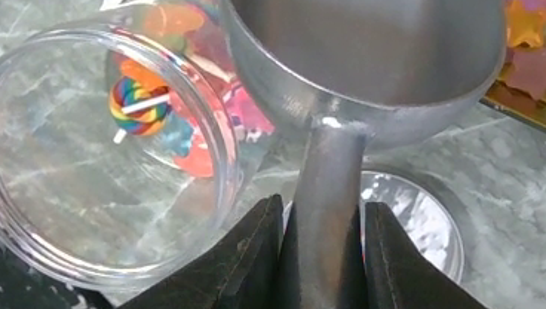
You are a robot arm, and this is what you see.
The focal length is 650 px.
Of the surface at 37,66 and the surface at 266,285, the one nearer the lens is the surface at 266,285.
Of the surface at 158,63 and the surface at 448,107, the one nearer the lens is the surface at 448,107.
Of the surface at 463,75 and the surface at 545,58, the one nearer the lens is the surface at 463,75.
